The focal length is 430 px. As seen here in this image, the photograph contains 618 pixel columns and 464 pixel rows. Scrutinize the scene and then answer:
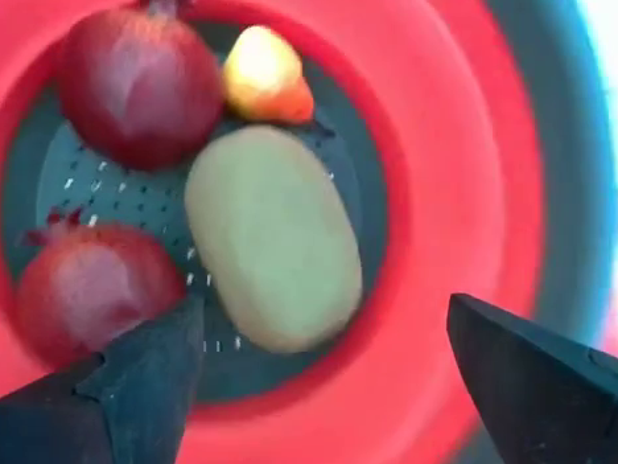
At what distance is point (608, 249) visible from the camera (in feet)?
0.38

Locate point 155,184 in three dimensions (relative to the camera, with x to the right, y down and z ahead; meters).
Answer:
(-0.056, -0.017, 0.152)

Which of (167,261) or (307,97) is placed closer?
(167,261)

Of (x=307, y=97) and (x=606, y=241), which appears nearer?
(x=606, y=241)

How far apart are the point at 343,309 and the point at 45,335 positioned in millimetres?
81

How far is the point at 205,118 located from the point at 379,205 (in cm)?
7.8

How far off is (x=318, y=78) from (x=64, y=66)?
8.7 centimetres

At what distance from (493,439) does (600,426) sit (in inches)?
1.20

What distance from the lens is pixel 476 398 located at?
9.5cm

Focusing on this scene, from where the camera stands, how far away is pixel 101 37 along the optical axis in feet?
0.36

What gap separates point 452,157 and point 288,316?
75 millimetres

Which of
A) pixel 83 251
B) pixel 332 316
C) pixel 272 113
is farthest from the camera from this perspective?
pixel 272 113

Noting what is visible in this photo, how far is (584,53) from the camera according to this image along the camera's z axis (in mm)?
112

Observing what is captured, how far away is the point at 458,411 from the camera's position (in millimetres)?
126

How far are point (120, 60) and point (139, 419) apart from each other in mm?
89

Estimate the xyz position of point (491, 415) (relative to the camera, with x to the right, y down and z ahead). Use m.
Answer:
(0.037, 0.038, 0.089)

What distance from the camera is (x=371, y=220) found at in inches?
6.82

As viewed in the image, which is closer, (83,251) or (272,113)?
(83,251)

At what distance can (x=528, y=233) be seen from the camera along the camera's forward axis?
0.13 m

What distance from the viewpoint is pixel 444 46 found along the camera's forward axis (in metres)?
0.13

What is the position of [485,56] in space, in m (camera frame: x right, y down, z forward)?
(0.051, -0.051, 0.127)

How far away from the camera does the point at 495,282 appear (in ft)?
0.44

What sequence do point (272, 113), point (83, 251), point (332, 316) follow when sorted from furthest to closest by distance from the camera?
point (272, 113) > point (332, 316) > point (83, 251)
